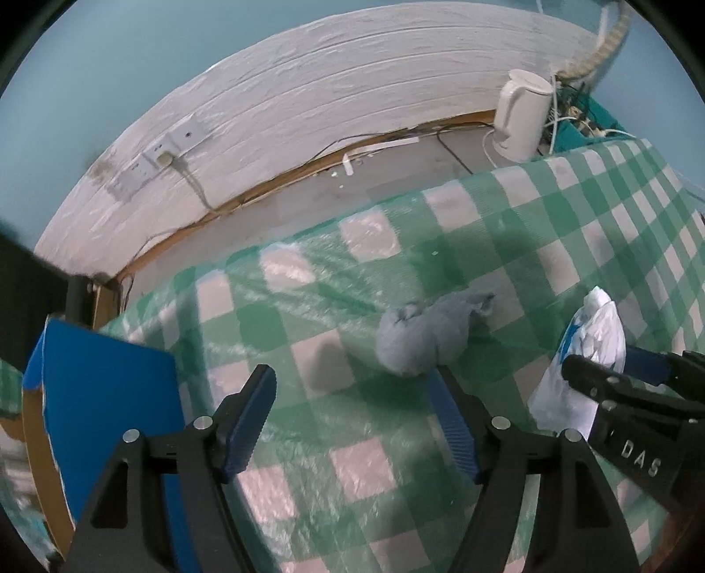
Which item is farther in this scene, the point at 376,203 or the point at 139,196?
the point at 139,196

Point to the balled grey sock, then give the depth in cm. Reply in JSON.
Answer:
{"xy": [423, 335], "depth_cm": 12.2}

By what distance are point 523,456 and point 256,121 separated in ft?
2.33

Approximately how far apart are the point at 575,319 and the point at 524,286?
4.6 cm

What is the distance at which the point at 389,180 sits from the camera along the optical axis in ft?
2.15

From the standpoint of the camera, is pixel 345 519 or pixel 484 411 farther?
pixel 345 519

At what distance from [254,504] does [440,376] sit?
0.14 m

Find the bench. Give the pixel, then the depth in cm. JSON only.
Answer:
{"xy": [573, 229], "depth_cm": 15.2}

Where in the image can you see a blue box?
[106, 423]

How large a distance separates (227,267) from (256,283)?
1.12 inches

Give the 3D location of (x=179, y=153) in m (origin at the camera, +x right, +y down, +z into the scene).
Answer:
(-0.427, -0.360, 0.504)

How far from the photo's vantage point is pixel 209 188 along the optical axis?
64.7 centimetres

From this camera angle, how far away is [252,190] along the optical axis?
709 mm

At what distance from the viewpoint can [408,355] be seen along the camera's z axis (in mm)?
125

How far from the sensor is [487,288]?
0.16 m

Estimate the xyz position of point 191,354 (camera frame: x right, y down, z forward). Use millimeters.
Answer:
(-114, 41, 167)

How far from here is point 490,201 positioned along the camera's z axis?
0.16m

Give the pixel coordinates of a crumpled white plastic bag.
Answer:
[591, 348]

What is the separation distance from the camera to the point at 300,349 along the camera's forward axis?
0.524 feet

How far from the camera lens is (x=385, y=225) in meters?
0.17

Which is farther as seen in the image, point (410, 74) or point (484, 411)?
point (410, 74)
